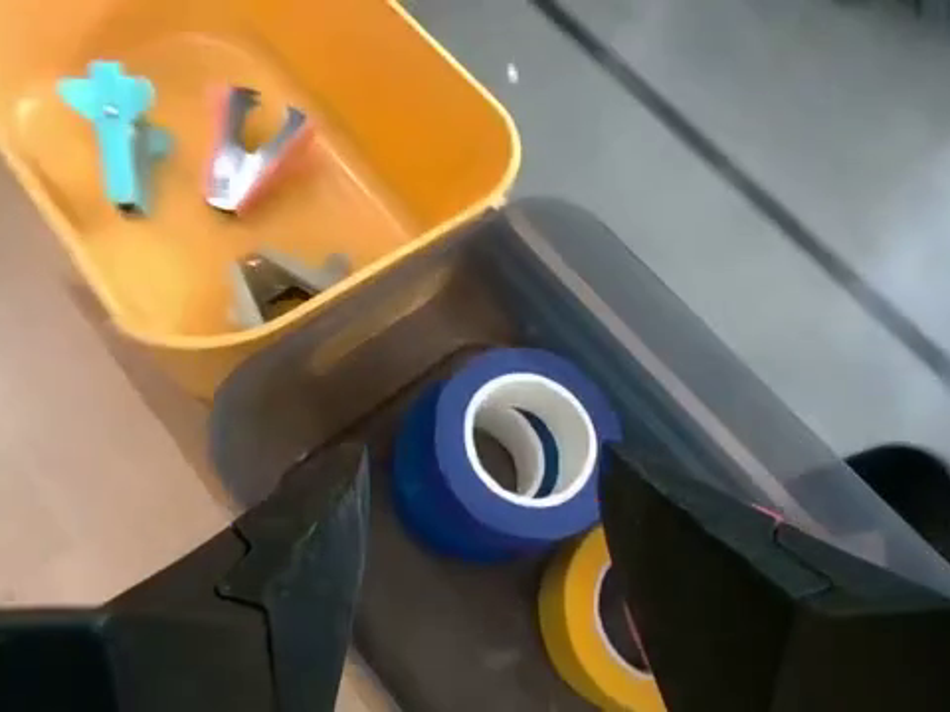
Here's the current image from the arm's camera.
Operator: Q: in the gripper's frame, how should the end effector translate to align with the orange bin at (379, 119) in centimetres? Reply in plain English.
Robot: To aim the arm at the orange bin at (379, 119), jog it 3.4 centimetres to the left and 5.4 centimetres up.
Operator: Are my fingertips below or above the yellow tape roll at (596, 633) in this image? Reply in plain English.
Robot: In the image, the fingertips are above the yellow tape roll at (596, 633).
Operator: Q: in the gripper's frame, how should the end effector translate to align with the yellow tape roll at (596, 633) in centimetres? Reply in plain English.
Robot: To aim the arm at the yellow tape roll at (596, 633), jog it 3.9 centimetres to the right and 9.4 centimetres down.
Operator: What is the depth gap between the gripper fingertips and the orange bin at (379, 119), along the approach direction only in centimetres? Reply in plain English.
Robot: Along the tool axis, the orange bin at (379, 119) sits beyond the tool tip by 19.3 centimetres.
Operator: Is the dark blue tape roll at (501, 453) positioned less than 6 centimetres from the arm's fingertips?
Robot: no
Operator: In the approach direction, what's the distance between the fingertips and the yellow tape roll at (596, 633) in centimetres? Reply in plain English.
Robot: The remaining forward travel before the fingers are even with the yellow tape roll at (596, 633) is 5.8 centimetres.
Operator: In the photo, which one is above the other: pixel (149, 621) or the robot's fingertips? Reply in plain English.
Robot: The robot's fingertips appear above pixel (149, 621) in the photo.
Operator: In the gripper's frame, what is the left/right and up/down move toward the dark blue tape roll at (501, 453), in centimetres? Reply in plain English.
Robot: To line the gripper up with the dark blue tape roll at (501, 453) in its own frame, it should move 1.5 centimetres to the right and 6.7 centimetres down.
